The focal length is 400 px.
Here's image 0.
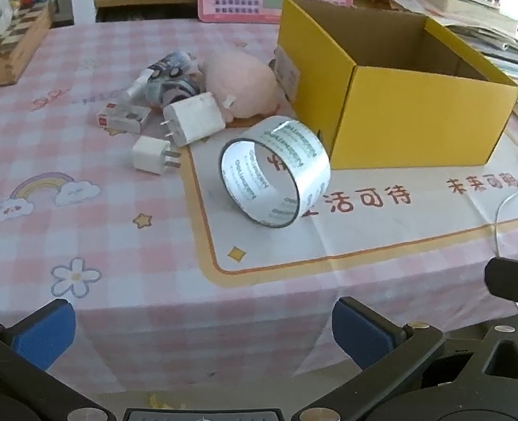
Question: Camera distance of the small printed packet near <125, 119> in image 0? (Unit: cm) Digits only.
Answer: 40.0

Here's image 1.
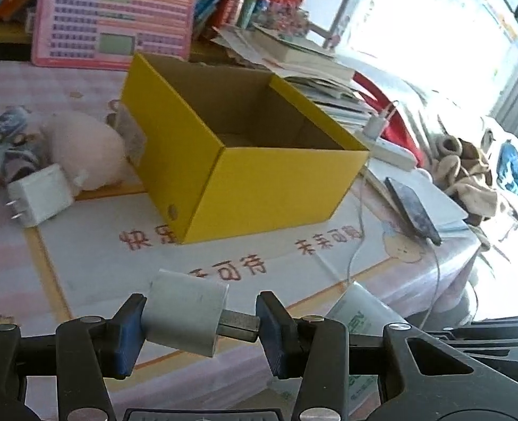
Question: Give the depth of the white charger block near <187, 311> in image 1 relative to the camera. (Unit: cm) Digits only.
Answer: 13.2

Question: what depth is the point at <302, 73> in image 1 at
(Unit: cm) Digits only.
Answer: 76.0

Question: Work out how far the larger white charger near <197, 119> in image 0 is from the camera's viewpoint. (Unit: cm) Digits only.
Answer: 38.6

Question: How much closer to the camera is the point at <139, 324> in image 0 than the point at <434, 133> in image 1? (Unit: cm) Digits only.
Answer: 147.9

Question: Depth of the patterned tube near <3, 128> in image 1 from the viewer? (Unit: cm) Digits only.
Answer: 35.8

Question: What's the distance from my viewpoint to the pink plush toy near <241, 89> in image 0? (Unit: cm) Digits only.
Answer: 39.2

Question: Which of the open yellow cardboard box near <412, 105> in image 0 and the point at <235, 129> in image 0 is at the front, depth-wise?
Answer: open yellow cardboard box near <412, 105> in image 0

